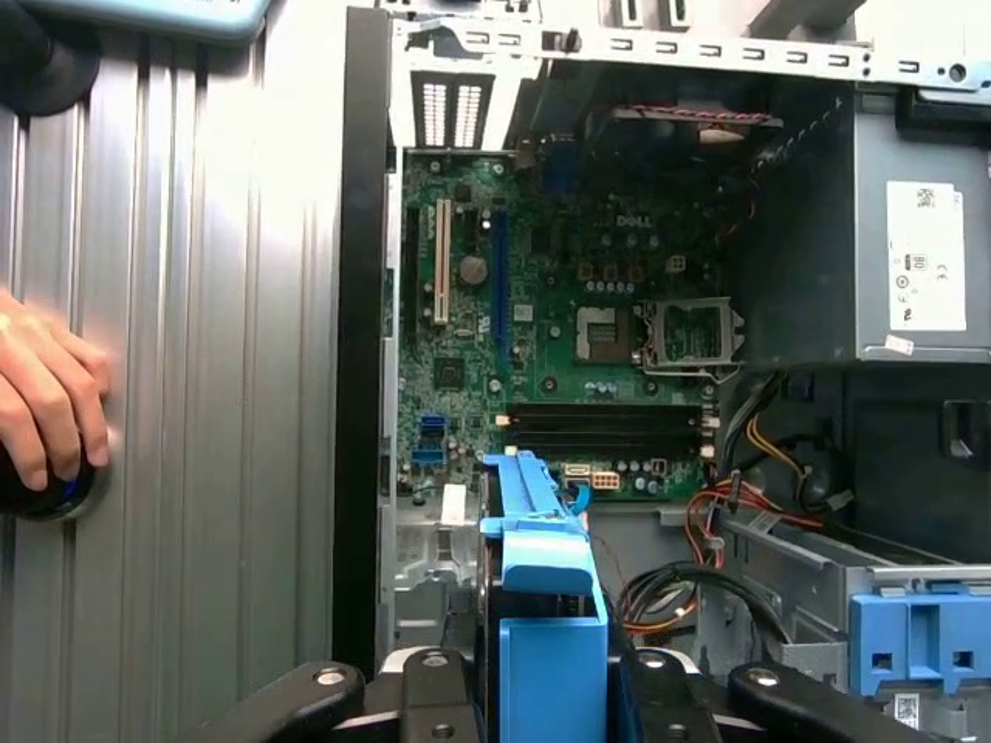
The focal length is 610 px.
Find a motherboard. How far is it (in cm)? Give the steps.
Location: (569, 324)
Opposite edges: (564, 484), (572, 187)
Size in the image = √((572 − 564)² + (484 − 187)²) = 297 px
Physical size ≈ 21.4 cm
Depth = focal length × physical size ÷ size in the image = 610 × 21.4 ÷ 297 = 44.0 cm
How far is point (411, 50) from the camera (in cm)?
30.6
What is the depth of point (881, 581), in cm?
30.6
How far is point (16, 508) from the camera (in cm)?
37.5
